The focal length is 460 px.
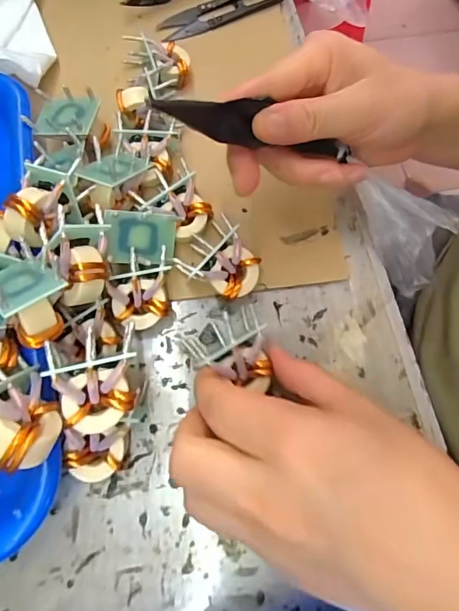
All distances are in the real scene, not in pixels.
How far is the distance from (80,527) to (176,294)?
0.11 meters

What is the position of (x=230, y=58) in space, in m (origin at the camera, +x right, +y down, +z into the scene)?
(0.001, -0.185, 0.306)

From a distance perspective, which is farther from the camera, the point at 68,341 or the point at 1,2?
the point at 1,2

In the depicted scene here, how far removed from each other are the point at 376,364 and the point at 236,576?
4.54 inches

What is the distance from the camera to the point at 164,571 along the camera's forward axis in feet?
0.79

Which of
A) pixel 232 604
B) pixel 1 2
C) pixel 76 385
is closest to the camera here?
pixel 76 385

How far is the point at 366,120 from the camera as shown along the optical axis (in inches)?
7.74

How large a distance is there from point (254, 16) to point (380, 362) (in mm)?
256

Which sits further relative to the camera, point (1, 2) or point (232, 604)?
point (1, 2)

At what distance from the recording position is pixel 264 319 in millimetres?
265

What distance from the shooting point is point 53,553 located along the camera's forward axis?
242 millimetres

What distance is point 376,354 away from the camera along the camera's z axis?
0.26 m

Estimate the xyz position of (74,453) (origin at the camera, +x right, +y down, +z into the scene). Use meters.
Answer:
(-0.070, 0.061, 0.234)

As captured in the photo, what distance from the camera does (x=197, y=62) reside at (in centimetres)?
30.3

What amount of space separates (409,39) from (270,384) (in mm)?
1294

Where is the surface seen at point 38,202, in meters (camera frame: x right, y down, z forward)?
(-0.091, -0.052, 0.215)

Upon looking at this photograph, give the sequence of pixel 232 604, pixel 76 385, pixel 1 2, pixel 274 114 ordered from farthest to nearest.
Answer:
pixel 1 2 > pixel 232 604 > pixel 76 385 > pixel 274 114

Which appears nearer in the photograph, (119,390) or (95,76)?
(119,390)

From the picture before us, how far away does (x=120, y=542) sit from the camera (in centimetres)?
24.3

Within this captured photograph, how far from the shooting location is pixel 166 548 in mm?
243

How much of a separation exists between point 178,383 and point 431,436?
12.9 centimetres

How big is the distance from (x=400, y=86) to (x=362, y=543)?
0.18 m

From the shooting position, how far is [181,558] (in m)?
0.24
